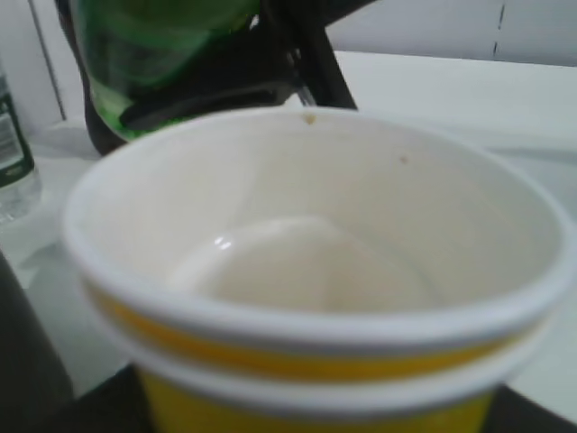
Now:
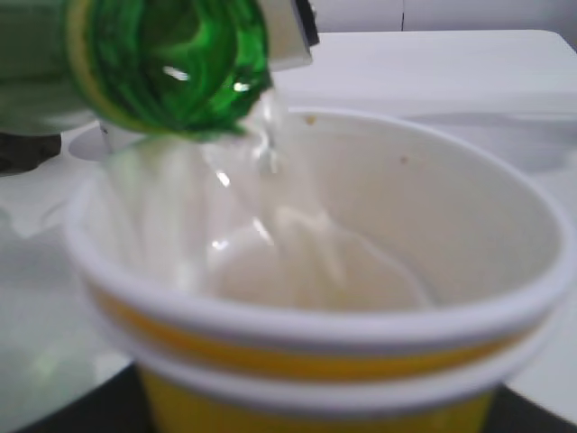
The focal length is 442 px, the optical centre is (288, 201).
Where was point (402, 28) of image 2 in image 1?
[493, 57]
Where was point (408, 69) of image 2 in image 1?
[501, 99]
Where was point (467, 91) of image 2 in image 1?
[565, 127]
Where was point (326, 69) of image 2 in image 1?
[415, 91]
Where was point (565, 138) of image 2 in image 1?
out of view
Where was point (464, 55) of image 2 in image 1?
[561, 91]
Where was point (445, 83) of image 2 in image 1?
[541, 117]
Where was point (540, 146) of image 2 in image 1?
out of view
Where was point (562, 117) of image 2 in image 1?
out of view
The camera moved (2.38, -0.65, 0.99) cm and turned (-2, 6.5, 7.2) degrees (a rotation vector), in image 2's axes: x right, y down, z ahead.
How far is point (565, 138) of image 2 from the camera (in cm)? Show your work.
Match in image 1: out of view, so can't triangulate
Depth ≈ 31.3 cm
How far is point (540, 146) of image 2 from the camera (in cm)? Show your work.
Match in image 1: out of view, so can't triangulate
Depth ≈ 30.6 cm
